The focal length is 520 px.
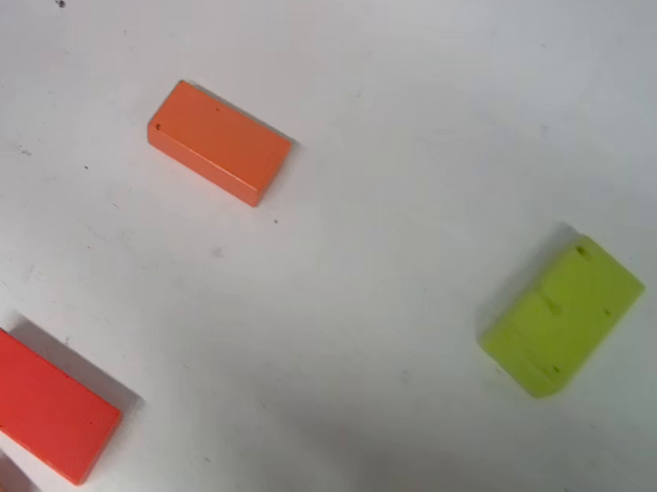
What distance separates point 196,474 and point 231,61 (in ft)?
0.611

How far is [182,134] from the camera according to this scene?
9.05 inches

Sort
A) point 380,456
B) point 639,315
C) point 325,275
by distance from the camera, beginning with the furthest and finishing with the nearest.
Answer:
point 639,315, point 325,275, point 380,456

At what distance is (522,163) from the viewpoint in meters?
0.290

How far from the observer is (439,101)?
0.959 feet

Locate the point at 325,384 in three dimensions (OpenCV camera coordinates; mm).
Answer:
(-3, 53, 224)

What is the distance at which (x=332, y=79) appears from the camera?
0.281 metres

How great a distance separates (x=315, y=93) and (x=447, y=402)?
14.6 cm

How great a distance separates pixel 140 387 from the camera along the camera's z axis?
0.201 meters

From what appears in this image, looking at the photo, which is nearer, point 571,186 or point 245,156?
point 245,156

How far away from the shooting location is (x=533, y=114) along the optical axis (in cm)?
30.3

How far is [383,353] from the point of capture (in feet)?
0.773

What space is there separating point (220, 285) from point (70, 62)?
0.134 meters

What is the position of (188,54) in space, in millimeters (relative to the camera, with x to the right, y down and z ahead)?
(-72, -93, 265)

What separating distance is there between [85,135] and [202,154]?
0.199ft

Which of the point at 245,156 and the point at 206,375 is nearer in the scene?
the point at 206,375

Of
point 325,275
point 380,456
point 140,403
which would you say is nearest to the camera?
point 140,403

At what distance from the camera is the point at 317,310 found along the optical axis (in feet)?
0.768

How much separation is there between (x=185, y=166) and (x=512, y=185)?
0.152 meters

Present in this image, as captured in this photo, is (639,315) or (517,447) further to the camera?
(639,315)

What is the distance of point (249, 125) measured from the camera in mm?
240

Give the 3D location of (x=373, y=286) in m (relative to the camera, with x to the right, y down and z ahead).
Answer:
(0.016, 0.017, 0.245)

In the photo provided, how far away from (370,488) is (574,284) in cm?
11.4
